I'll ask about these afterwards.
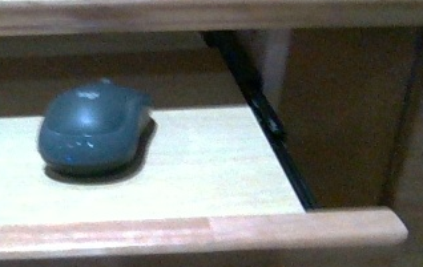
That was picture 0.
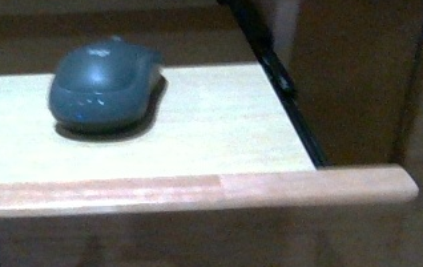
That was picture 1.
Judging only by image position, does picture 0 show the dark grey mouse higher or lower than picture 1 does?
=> Lower
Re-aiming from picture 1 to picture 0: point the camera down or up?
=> Up
